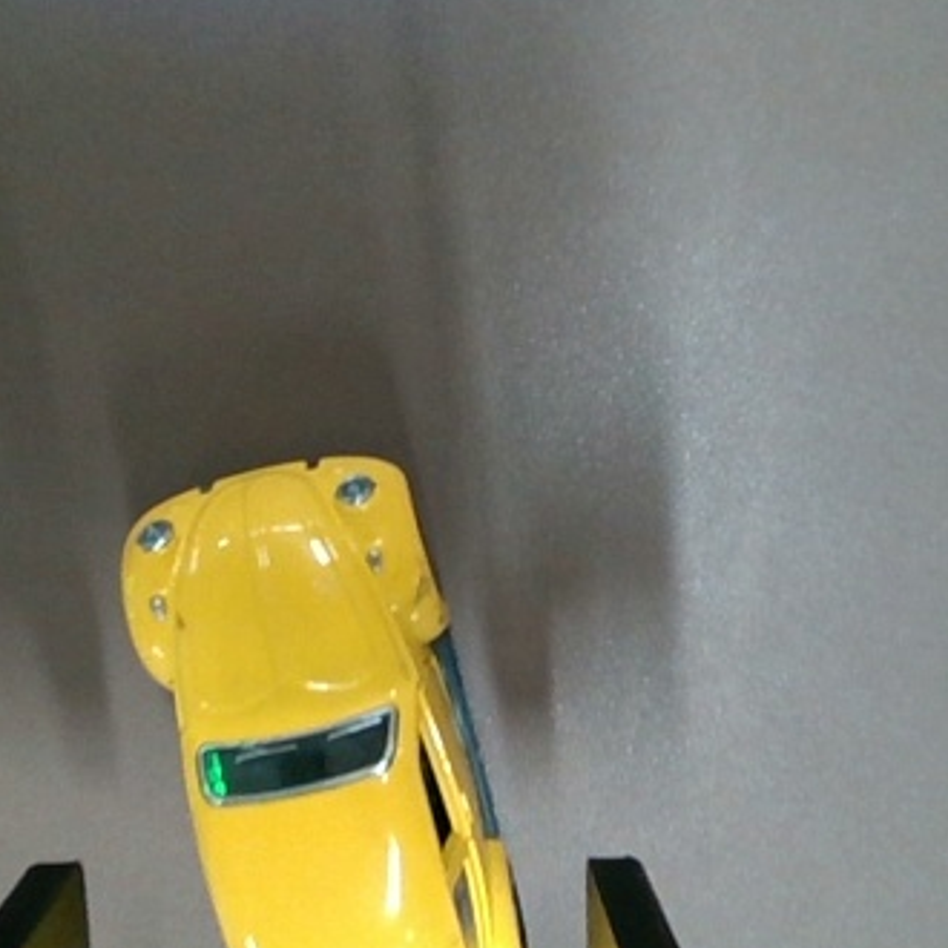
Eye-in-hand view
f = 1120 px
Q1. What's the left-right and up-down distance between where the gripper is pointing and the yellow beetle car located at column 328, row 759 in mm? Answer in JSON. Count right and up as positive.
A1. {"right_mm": 0, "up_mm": 26}

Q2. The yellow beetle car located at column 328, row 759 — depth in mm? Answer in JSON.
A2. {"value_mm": 145}

